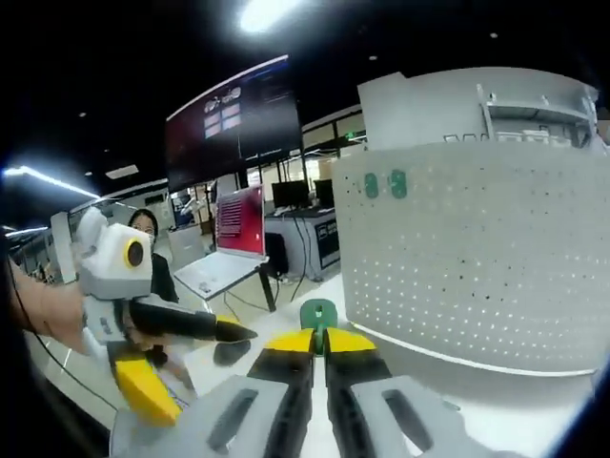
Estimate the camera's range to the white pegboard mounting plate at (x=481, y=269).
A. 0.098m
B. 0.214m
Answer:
B
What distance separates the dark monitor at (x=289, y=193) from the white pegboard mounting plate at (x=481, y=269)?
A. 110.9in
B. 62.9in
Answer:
A
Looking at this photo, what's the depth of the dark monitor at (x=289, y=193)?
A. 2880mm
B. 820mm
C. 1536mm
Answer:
A
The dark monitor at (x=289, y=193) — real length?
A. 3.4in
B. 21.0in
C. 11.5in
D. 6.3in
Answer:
B
